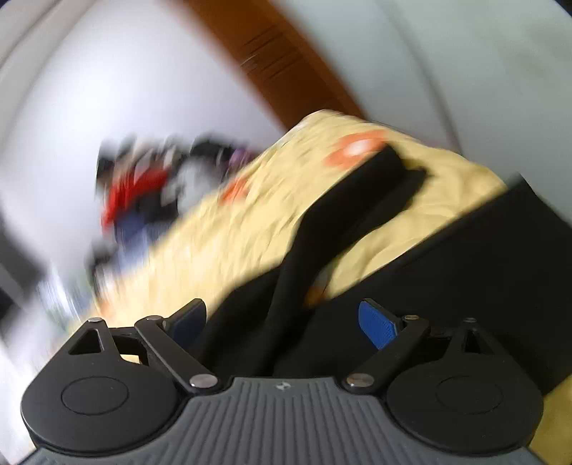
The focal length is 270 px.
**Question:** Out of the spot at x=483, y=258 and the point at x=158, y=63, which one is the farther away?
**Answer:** point at x=158, y=63

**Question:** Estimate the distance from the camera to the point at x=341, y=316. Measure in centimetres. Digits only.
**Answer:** 17.1

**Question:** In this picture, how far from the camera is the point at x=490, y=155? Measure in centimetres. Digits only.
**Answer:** 49.1

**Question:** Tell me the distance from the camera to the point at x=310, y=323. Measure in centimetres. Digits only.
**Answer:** 19.0

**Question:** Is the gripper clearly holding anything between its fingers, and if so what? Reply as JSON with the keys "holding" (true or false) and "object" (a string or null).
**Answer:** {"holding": false, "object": null}

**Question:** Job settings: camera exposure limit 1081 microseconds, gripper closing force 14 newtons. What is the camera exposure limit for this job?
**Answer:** 1081 microseconds

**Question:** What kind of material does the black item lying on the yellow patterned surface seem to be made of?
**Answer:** Soft fabric

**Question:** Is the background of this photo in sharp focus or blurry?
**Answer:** Blurry

